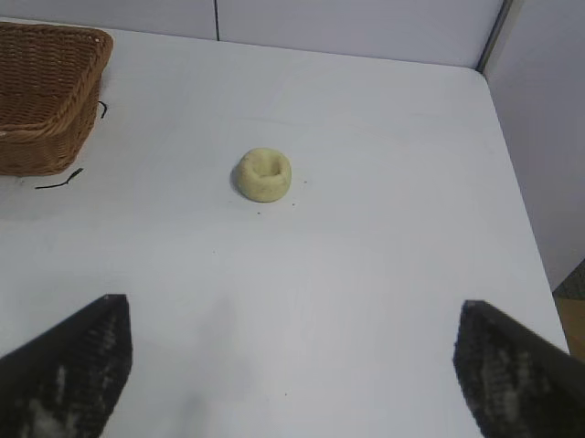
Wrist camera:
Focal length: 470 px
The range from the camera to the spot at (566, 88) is 64.6 cm.
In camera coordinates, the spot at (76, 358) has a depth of 9.3 cm.
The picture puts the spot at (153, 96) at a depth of 61.4 cm.
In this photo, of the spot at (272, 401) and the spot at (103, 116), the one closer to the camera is the spot at (272, 401).
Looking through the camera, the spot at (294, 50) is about 72.3 cm away.
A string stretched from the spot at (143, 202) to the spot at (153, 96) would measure 19.8 cm.
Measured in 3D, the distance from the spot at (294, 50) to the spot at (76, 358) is 68.8 cm.
